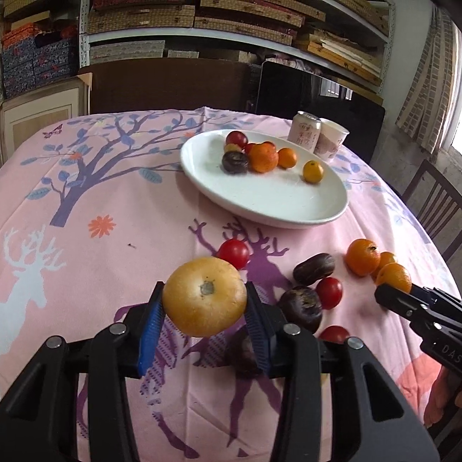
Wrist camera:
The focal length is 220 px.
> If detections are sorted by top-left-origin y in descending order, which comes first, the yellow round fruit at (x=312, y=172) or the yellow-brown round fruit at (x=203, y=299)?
the yellow-brown round fruit
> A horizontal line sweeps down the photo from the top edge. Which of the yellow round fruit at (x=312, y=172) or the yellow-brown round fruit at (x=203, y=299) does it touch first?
the yellow round fruit
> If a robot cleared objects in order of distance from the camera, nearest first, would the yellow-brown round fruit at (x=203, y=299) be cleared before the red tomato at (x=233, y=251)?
yes
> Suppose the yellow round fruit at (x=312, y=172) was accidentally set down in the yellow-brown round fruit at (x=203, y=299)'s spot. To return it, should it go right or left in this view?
right
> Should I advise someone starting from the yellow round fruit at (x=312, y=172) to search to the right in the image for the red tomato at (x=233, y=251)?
no
